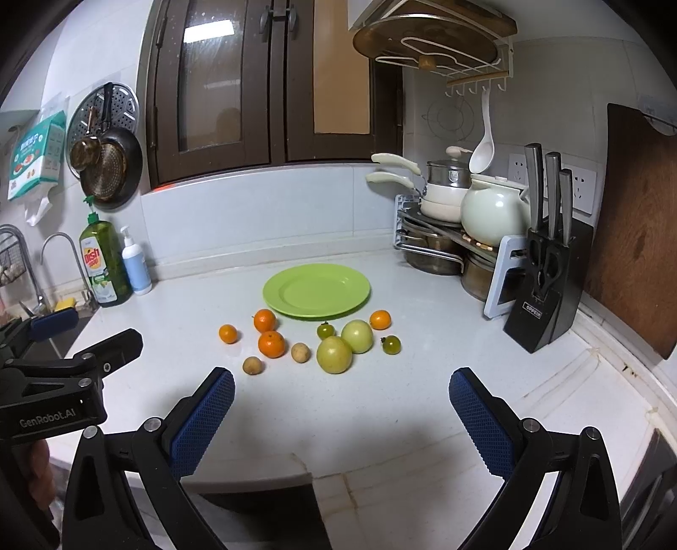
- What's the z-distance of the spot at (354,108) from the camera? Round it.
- 65 centimetres.
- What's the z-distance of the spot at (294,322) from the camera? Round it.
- 47 centimetres.
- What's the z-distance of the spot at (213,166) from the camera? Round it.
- 61 centimetres.
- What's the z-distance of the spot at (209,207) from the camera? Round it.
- 60 centimetres.
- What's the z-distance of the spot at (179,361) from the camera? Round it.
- 36 centimetres.
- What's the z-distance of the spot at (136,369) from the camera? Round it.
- 33 centimetres.
